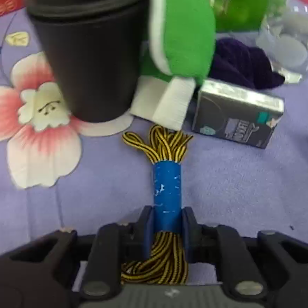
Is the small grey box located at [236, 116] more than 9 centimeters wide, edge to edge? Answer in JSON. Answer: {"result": false}
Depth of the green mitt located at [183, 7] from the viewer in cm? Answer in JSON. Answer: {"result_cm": 14.5}
